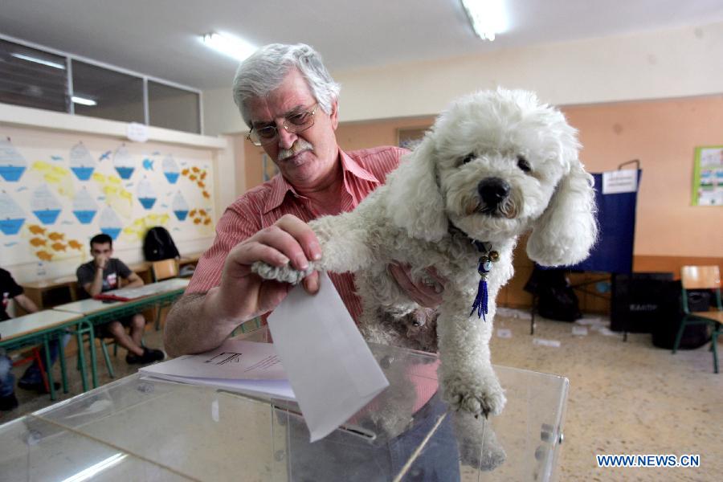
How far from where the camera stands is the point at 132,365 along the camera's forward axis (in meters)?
3.93

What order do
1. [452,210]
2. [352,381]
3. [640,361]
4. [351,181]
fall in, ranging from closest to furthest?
[352,381], [452,210], [351,181], [640,361]

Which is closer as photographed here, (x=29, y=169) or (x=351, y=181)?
(x=351, y=181)

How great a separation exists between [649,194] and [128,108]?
6695 mm

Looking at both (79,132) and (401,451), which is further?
(79,132)

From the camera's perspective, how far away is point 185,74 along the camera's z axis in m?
5.32

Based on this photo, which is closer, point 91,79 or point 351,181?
point 351,181

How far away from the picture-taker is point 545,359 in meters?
3.76

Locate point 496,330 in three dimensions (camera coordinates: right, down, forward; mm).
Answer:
(1544, 1022, 4555)

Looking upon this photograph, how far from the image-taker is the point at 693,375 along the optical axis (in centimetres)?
343

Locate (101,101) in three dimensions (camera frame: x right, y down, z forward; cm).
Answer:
(-312, -167, 480)

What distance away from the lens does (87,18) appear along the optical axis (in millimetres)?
3592

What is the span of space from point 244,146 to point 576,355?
557 cm

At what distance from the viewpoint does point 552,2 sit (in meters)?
3.39

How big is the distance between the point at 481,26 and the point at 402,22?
756mm

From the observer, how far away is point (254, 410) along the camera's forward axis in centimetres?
95

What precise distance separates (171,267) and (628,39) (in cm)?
558

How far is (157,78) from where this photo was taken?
17.8 ft

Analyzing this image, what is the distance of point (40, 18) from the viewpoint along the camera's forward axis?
355 cm

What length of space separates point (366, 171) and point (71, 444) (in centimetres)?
107

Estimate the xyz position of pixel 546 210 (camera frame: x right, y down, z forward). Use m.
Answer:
(0.40, -0.07, 0.87)

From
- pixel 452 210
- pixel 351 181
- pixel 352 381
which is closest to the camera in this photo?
pixel 352 381

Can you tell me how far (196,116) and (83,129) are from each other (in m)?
2.03
